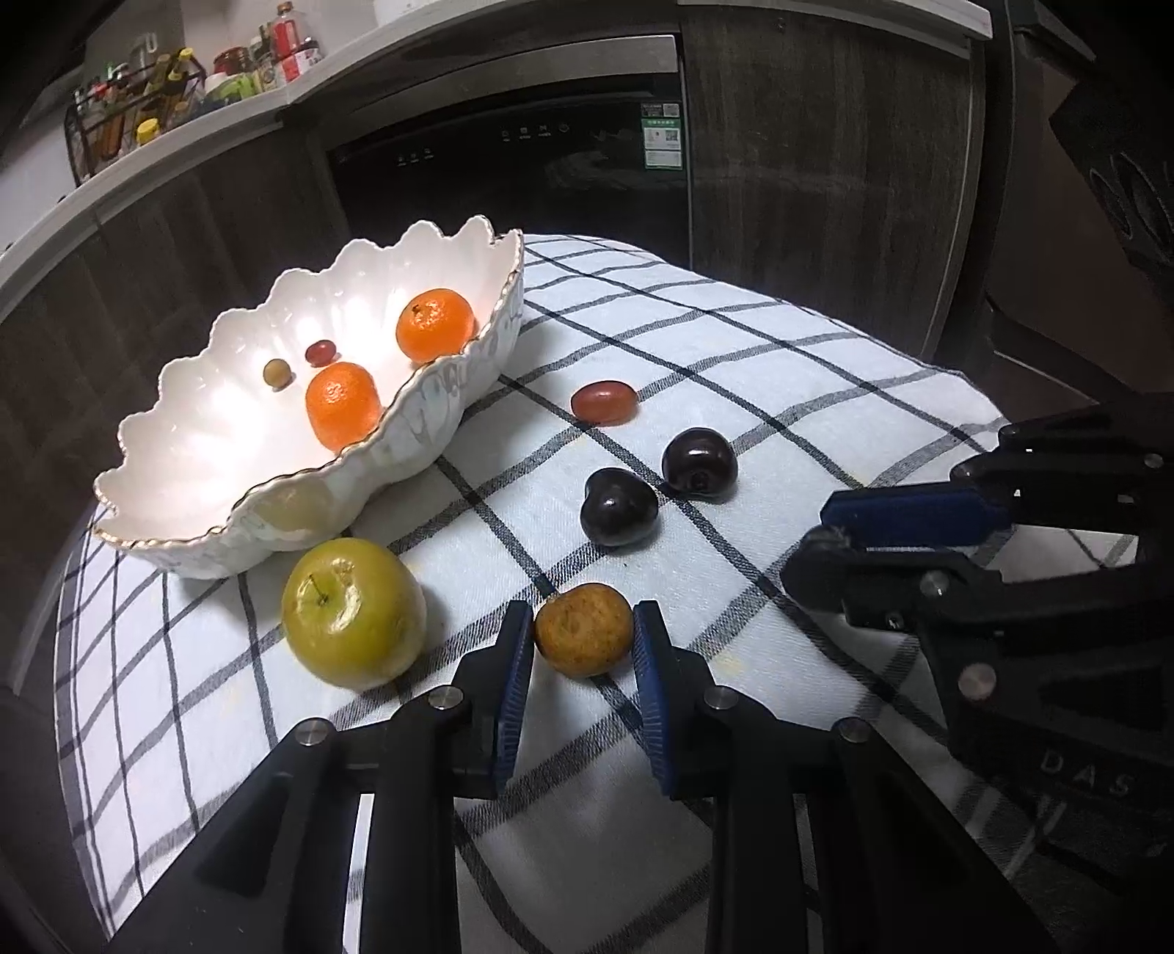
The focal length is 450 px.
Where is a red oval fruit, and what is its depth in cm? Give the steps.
Position in the image: (604, 401)
Edge pixels: (570, 406), (639, 401)
Apparent size = sqrt((639 - 570)^2 + (406 - 401)^2) = 69 px
Real size: about 3.1 cm
Distance from the camera = focal length * real size / apparent size = 450 * 3.1 / 69 = 20.2 cm
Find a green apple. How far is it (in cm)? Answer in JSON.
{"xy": [354, 610], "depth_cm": 11.2}
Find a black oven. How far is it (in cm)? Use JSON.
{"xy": [528, 154], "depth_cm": 44.6}
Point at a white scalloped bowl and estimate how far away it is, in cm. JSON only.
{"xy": [220, 433], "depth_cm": 23.6}
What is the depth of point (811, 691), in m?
0.11
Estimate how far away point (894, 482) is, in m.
0.15
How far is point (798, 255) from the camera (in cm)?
42.4
